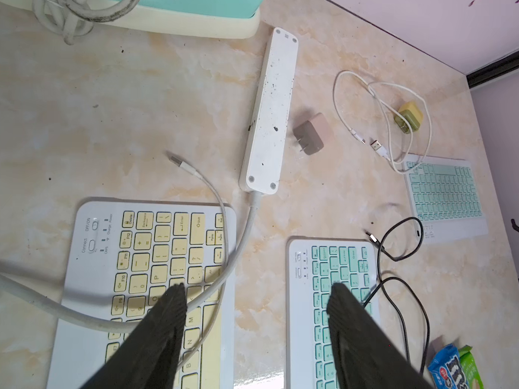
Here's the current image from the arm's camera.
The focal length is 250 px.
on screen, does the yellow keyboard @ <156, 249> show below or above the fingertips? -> above
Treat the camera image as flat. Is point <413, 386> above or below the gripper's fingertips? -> below
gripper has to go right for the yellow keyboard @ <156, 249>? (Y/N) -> N
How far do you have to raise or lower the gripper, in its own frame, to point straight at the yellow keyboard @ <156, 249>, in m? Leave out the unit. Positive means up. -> -0.091
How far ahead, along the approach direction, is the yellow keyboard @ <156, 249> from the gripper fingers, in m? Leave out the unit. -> 0.113
